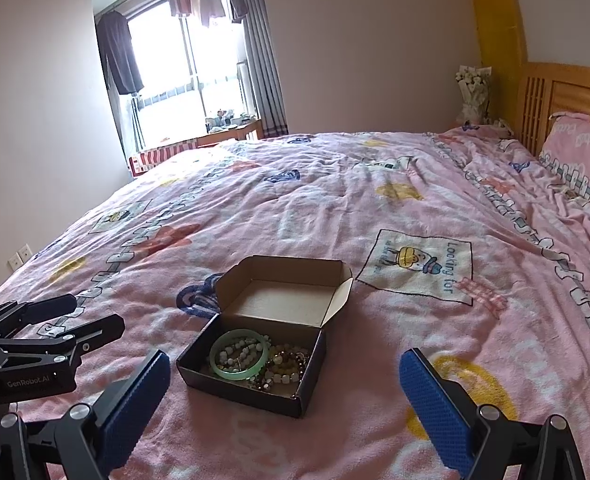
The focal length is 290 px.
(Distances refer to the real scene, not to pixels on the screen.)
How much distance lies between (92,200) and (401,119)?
7.421 ft

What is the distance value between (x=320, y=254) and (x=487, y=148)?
3.498 feet

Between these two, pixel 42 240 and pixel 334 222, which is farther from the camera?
pixel 42 240

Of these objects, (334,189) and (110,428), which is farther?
(334,189)

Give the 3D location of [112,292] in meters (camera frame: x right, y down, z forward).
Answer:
(-0.353, 0.095, 0.472)

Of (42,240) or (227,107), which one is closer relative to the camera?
(42,240)

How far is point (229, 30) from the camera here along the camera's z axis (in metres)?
2.213

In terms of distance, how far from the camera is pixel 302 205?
0.687m

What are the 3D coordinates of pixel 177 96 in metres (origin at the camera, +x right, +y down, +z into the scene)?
(-1.221, -1.572, 2.635)

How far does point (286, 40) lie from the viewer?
5.568 feet

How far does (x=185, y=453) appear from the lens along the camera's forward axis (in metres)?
0.220

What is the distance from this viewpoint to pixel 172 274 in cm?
49.9

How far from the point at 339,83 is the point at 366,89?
193 mm

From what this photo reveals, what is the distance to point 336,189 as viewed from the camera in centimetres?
75.7

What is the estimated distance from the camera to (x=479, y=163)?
34.99 inches

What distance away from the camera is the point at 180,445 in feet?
0.747

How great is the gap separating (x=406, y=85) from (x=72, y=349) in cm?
210.4

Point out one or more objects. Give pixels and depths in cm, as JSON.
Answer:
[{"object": "pink bedspread", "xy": [372, 204], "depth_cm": 65.2}]
